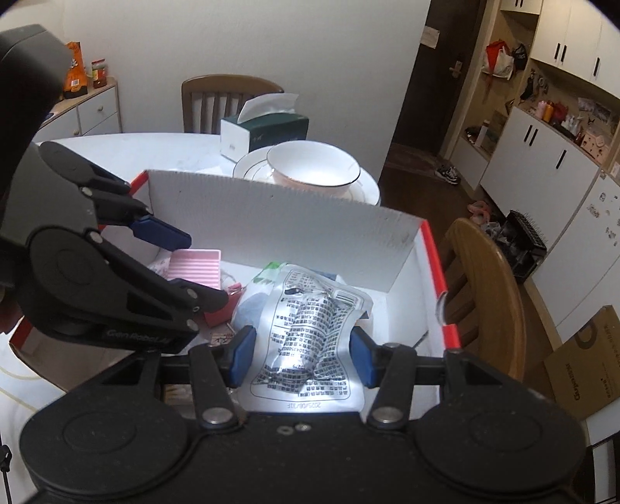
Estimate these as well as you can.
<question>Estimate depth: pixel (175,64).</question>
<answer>90.2 cm.</answer>
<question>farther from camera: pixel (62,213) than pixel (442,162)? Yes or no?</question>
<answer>No.</answer>
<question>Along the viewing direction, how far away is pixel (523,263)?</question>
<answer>152.5 cm.</answer>
